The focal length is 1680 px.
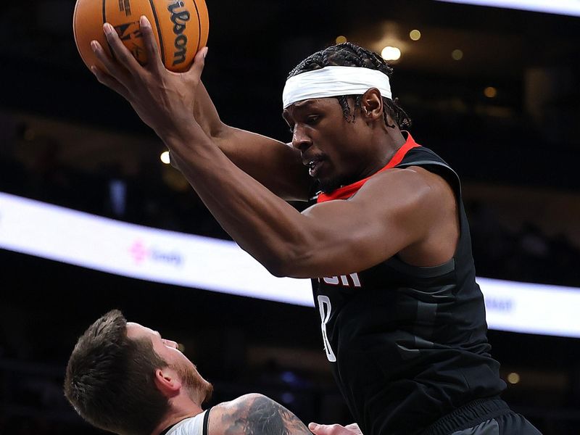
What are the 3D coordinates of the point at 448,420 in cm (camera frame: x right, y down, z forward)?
(43, 55, 453)

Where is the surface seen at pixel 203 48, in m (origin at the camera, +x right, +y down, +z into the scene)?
(-0.22, -0.43, 4.22)

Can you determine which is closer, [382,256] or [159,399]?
[382,256]

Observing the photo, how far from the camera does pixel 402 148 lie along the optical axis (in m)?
4.88

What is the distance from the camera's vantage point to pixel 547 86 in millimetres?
29234

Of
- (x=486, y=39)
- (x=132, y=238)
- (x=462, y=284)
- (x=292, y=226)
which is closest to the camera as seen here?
(x=292, y=226)

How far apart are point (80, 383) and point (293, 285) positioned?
1701 centimetres

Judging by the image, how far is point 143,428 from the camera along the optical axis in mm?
5059

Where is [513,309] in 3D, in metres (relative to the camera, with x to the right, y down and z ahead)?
(3.07, 1.26, 23.03)

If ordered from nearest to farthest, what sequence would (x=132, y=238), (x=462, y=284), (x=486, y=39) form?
1. (x=462, y=284)
2. (x=132, y=238)
3. (x=486, y=39)

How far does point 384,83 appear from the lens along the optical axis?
5.04 metres

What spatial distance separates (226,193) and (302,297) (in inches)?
725

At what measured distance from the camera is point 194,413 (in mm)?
5176

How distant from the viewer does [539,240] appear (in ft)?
83.9

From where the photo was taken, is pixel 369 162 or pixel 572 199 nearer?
pixel 369 162

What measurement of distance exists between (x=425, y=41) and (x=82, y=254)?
1057 cm

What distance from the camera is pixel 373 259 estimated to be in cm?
388

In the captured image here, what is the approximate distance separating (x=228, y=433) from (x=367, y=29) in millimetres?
23807

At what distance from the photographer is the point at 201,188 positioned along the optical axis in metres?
3.59

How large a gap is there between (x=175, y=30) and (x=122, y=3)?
0.63 feet

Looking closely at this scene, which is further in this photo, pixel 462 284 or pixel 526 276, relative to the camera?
pixel 526 276

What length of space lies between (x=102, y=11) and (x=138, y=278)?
55.2ft

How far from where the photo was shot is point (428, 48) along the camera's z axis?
29.4 metres
